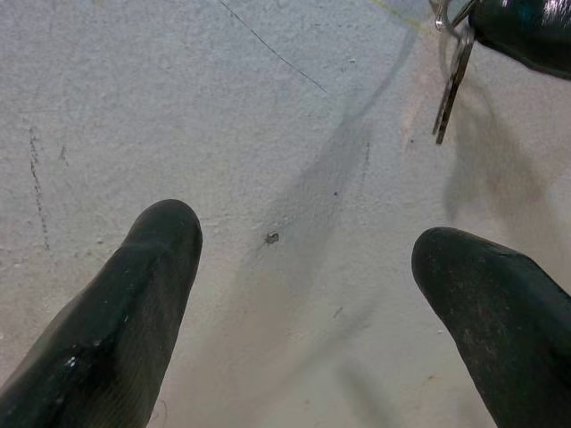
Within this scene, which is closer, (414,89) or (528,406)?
(528,406)

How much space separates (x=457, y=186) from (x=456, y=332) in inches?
5.70

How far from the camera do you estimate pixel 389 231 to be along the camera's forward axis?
21.2 cm

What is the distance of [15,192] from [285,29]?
12.4cm

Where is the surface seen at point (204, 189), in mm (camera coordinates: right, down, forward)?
(-37, -11, 167)

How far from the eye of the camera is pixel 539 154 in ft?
0.706

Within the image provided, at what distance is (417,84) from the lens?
171mm

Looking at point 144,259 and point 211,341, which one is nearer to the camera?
point 144,259

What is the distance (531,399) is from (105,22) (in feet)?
0.518

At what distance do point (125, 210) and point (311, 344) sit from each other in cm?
15.0

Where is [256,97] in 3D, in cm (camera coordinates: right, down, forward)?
(-1.2, -4.9, 15.4)

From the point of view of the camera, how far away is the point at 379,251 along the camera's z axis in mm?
218

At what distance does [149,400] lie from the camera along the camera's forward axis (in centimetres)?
6.9

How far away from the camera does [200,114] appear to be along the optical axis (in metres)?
0.150

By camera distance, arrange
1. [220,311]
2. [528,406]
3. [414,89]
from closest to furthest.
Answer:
[528,406]
[414,89]
[220,311]

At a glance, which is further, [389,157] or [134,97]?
[389,157]

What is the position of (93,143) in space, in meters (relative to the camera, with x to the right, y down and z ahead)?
(-0.076, -0.028, 0.143)

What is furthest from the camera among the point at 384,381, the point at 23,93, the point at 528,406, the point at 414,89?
the point at 384,381

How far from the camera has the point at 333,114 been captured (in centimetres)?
16.8

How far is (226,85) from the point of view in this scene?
0.485 ft

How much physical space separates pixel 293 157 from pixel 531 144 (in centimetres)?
14.5

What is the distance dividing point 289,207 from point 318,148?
0.109 feet

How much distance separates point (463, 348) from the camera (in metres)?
0.082
